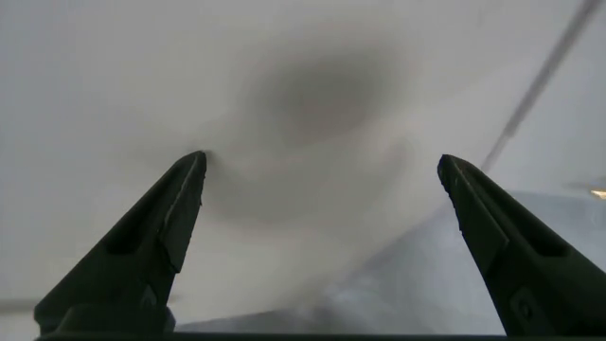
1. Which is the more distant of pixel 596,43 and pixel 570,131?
Pixel 570,131
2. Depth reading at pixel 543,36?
24.4cm
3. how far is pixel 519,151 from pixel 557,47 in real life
20.4cm
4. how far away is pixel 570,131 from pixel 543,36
17.3cm
